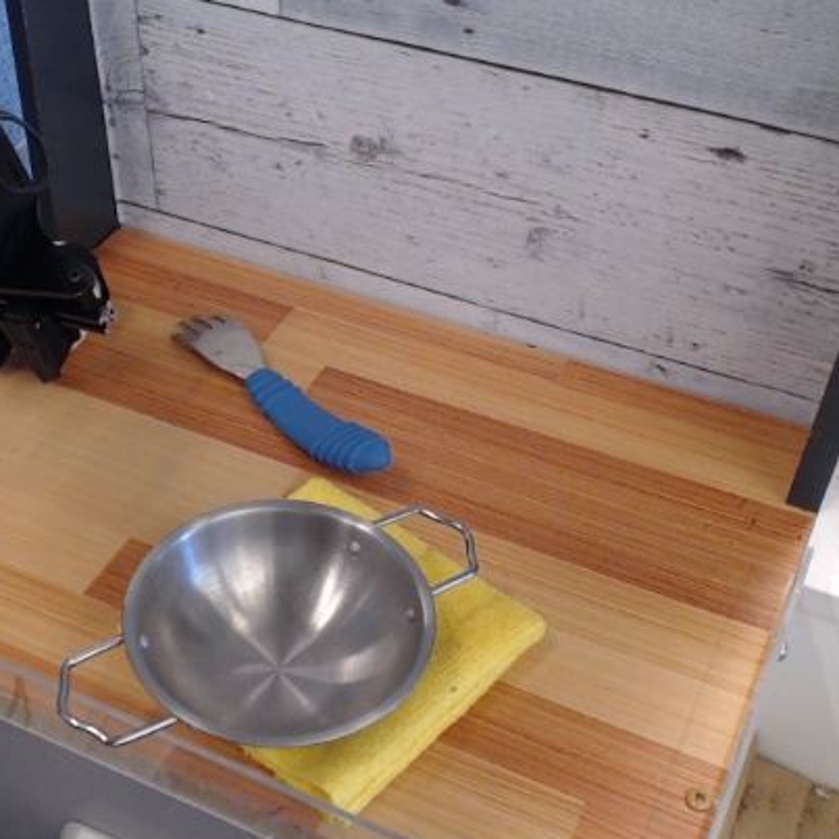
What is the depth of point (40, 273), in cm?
46.8
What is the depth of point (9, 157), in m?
0.460
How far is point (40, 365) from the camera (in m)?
0.513
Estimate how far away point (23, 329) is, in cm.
48.4
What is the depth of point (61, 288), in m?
0.464
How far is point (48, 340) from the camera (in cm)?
49.2
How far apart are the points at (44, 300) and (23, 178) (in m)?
0.046
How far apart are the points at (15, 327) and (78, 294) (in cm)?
3.8
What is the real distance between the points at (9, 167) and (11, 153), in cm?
0.5
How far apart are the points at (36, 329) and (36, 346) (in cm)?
1.3
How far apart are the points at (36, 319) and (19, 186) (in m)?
0.049
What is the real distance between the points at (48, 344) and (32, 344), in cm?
0.7
